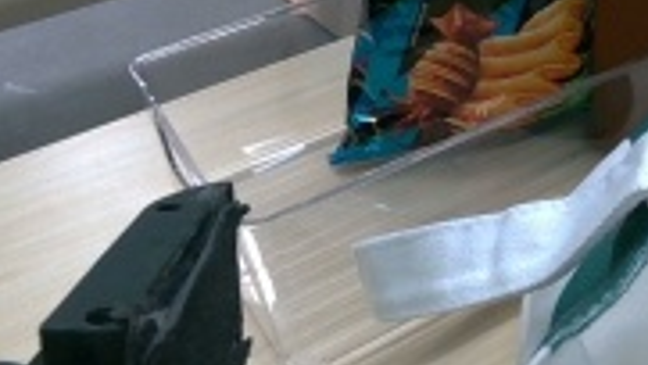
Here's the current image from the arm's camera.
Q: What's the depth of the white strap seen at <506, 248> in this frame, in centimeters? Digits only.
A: 19.3
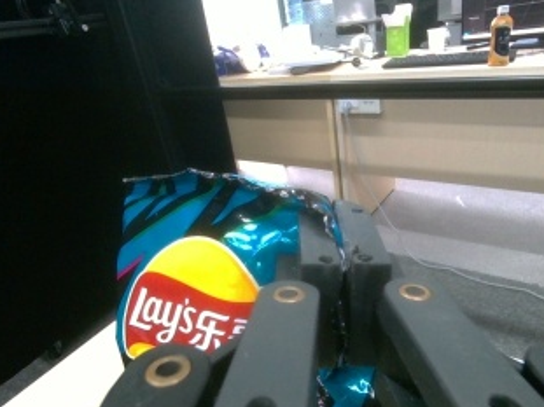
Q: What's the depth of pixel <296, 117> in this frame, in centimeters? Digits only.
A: 165.2
